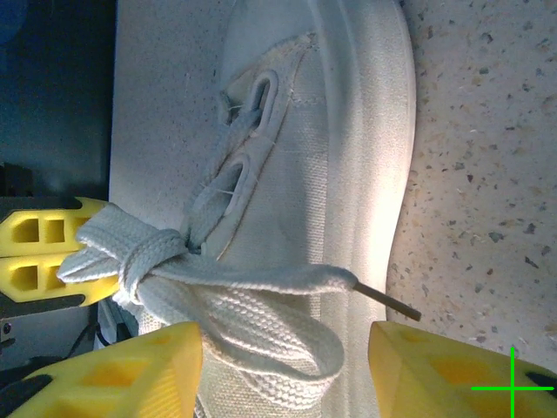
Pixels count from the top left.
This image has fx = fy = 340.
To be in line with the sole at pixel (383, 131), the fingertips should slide 3.4 cm right.
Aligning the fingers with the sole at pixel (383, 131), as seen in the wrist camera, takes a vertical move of 4.5 cm up.
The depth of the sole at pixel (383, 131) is 11.8 cm.
